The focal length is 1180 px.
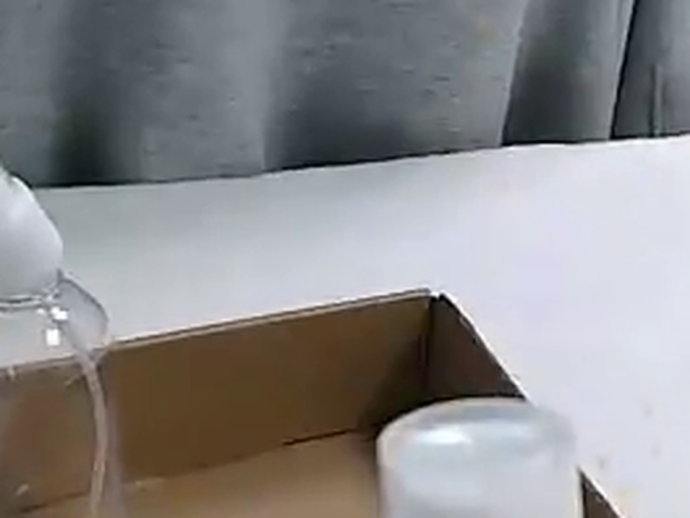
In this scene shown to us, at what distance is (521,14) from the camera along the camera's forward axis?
566mm

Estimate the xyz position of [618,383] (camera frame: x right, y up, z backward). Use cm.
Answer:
(10.4, -4.7, -44.0)

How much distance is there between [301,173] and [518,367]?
0.172 m

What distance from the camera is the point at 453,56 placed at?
562 millimetres

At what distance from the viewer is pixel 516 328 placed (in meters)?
0.469

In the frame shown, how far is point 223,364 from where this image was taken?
37.4 centimetres

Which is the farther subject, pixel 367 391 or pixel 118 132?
pixel 118 132

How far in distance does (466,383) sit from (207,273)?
0.502 ft

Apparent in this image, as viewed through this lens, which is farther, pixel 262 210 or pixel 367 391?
pixel 262 210

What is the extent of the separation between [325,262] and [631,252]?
0.138m

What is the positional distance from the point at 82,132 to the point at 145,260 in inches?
2.73

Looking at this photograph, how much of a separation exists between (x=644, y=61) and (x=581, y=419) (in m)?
0.254

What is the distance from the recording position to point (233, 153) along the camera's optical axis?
0.547 metres

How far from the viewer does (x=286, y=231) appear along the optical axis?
528 millimetres

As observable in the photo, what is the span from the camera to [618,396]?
1.419 ft

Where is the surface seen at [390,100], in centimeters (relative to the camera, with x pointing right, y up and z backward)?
(2.2, 7.5, -57.0)

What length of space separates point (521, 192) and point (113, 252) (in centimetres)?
19.0

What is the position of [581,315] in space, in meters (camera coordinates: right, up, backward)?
(0.097, -0.023, -0.477)

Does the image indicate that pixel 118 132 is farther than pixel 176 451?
Yes

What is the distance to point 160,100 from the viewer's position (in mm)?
525

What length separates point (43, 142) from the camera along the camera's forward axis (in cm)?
53.3
